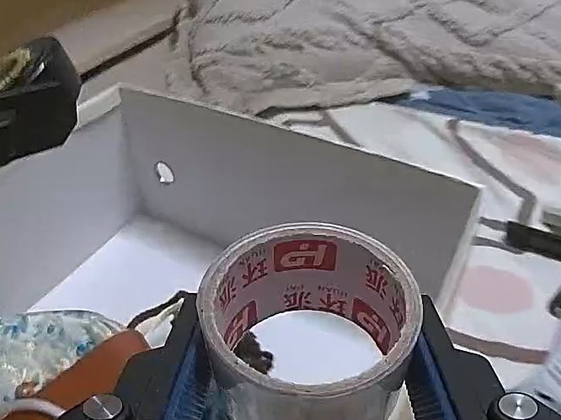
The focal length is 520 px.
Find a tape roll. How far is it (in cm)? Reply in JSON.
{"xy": [297, 267], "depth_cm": 12.1}
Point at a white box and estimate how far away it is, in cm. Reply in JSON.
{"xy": [73, 225], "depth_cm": 34.6}
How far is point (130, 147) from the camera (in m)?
0.377
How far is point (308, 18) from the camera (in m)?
0.554
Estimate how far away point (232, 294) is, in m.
0.113
